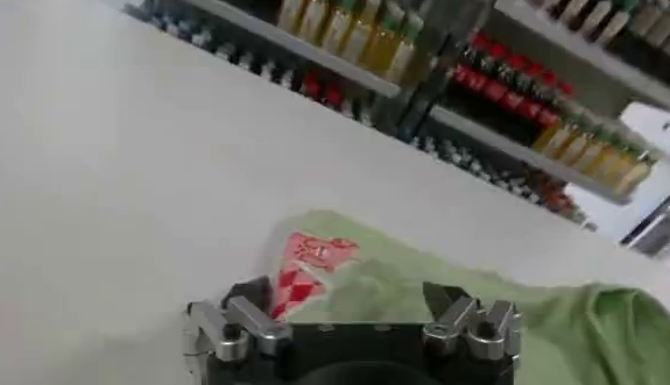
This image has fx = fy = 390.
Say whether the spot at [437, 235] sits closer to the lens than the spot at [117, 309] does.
no
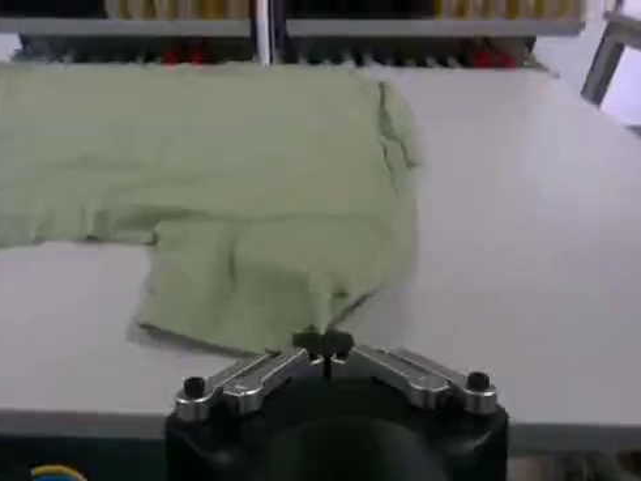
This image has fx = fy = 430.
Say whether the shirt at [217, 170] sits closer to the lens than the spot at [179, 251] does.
no
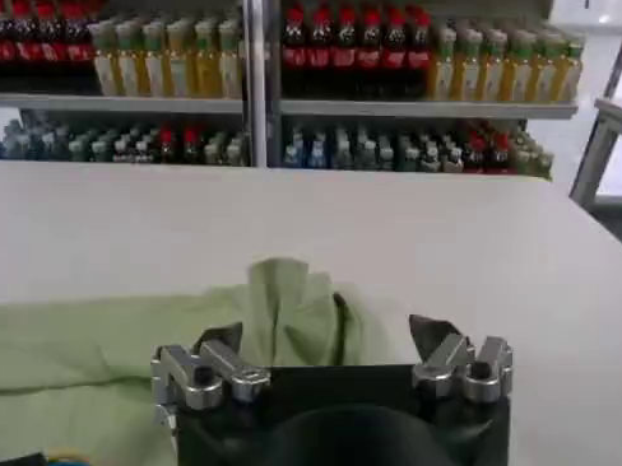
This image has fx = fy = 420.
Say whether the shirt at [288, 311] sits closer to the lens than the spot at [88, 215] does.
yes
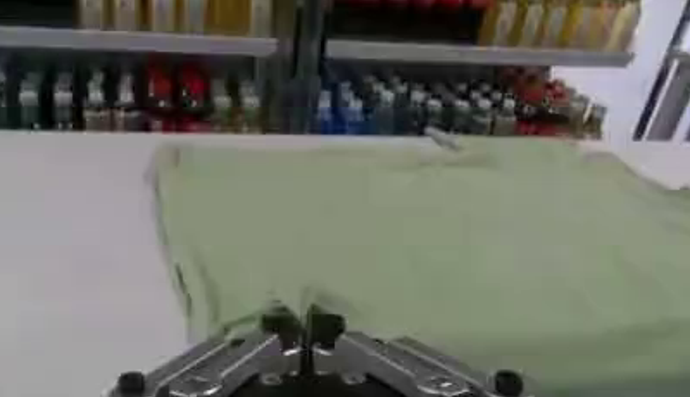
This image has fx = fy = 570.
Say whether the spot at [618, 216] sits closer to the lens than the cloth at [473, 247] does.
no
